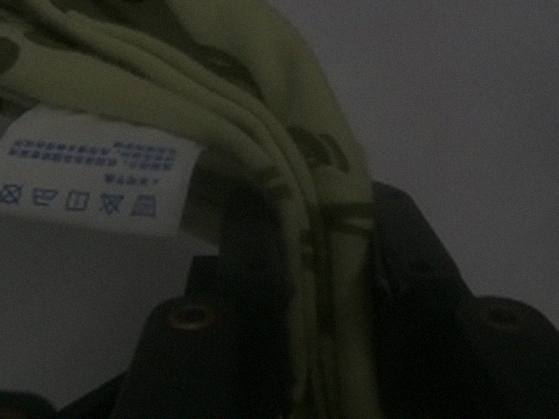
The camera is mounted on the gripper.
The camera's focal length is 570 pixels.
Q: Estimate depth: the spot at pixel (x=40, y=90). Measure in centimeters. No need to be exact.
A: 9
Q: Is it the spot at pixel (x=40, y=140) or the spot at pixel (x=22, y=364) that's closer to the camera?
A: spot at pixel (x=40, y=140)
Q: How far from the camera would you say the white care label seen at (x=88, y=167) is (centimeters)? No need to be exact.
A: 8
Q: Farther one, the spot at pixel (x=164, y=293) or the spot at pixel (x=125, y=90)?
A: spot at pixel (x=164, y=293)
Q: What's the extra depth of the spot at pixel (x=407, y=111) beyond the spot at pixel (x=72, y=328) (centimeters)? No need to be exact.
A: 10
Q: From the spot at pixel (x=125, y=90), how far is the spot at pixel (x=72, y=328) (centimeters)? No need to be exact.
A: 15
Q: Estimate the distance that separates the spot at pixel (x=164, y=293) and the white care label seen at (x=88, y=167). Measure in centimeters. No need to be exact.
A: 16
